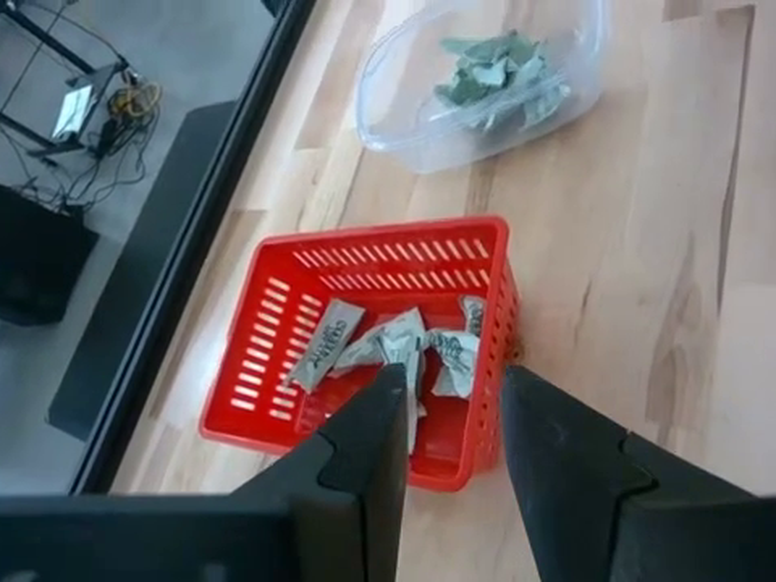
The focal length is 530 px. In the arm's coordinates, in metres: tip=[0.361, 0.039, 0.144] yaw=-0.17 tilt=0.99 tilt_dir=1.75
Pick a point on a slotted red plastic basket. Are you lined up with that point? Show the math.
Slotted red plastic basket: pixel (274, 324)
Spot straight below the gripper: (586, 500)
Error right in the picture ~ -0.148 m
Error up in the picture ~ 0.101 m
Picture right, in the arm's axes = (cos(yaw), sin(yaw)) = (cos(-0.17), sin(-0.17)) = (0.986, -0.169)
Picture up, in the arm's axes = (-sin(yaw), cos(yaw)) = (0.169, 0.986)
Move = error right * picture right + error up * picture up = -0.148 * (0.986, -0.169) + 0.101 * (0.169, 0.986) = (-0.129, 0.125) m
New position = tip + move = (0.361, 0.039) + (-0.129, 0.125) = (0.232, 0.164) m
Distance to move = sqrt((-0.129)**2 + 0.125**2) = 0.180 m
Lined up (within 0.02 m)? 0.180 >= 0.02, so no
